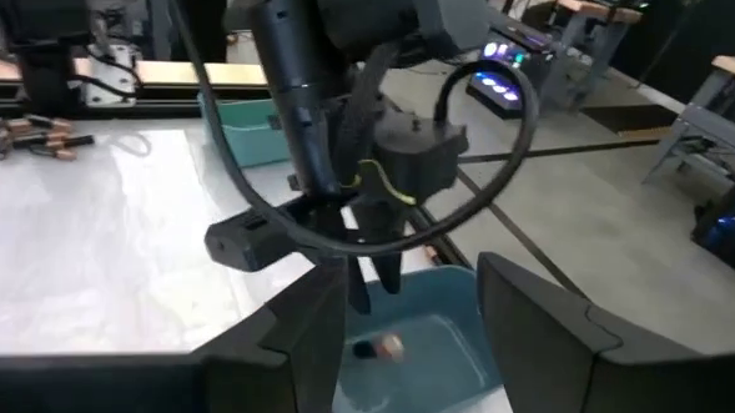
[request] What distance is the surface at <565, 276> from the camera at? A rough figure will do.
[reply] It's roughly 70 inches from the lens.
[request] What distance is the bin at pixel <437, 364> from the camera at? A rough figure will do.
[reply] It's roughly 14 inches from the lens.
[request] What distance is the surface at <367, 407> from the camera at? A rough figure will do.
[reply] It's roughly 12 inches from the lens.
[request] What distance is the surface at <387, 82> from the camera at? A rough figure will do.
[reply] It's roughly 129 inches from the lens.
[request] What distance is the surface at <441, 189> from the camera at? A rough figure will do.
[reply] It's roughly 9 inches from the lens.
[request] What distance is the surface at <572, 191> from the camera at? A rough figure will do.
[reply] It's roughly 96 inches from the lens.
